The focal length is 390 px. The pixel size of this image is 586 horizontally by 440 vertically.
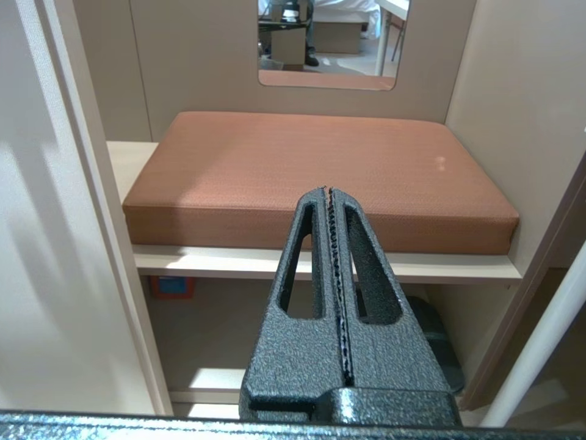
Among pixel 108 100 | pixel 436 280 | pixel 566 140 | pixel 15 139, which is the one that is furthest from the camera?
pixel 108 100

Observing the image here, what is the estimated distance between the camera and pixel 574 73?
1.877 ft

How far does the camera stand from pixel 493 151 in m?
0.791

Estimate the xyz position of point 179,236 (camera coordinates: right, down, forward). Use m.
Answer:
(-0.200, 0.029, 0.693)

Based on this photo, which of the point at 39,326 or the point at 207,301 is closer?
the point at 39,326

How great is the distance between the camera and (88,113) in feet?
1.443

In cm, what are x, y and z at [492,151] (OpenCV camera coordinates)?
(40.1, -13.7, 79.6)

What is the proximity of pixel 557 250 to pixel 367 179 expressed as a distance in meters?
0.333

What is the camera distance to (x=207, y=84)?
0.978 metres

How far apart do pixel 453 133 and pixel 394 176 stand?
33.5 cm

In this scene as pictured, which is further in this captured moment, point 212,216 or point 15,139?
point 212,216

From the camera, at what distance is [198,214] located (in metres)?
0.668

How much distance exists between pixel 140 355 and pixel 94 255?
8.49 inches

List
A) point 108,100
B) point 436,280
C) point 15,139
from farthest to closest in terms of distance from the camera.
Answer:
1. point 108,100
2. point 436,280
3. point 15,139

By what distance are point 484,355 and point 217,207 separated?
24.14 inches

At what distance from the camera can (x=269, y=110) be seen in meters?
1.018

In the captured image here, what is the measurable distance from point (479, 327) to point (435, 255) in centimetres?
23.6

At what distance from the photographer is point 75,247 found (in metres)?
0.515

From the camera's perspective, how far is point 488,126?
81.7 cm

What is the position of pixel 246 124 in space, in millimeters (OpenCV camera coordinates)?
(-112, -226, 936)

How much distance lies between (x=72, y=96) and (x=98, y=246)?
196mm

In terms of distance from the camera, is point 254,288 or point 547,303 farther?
point 254,288

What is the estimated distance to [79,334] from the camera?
2.000ft
